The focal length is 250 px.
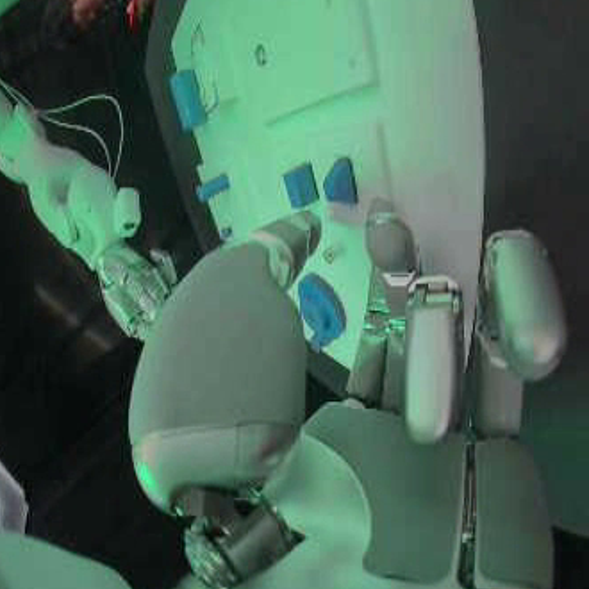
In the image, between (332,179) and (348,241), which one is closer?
(332,179)

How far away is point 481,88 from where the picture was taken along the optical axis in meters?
0.065

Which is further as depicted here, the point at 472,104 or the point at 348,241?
the point at 348,241

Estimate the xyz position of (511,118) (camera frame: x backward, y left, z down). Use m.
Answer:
(-0.061, -0.087, -0.057)

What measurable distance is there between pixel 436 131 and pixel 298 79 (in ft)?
0.286

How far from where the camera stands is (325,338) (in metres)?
0.235

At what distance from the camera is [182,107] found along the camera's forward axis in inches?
9.30

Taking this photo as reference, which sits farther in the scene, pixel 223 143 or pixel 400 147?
pixel 223 143

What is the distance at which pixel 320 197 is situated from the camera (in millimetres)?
157

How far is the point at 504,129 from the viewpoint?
6.6cm

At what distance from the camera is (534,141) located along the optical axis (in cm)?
5.8

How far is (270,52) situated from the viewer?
0.131m

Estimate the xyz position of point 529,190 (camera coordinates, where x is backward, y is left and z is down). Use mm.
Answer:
(-68, -100, -35)

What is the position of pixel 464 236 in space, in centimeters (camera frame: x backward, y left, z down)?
(-10.1, -8.6, -2.3)

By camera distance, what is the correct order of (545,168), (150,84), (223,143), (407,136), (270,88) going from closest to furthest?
(545,168) < (407,136) < (270,88) < (223,143) < (150,84)

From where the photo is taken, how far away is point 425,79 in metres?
0.080

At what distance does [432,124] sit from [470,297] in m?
0.080

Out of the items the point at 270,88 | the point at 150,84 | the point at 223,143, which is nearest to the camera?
the point at 270,88

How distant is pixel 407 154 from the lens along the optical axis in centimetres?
10.4

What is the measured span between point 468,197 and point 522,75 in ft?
0.171

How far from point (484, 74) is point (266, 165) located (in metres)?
0.172

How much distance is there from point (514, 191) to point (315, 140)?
11.6cm
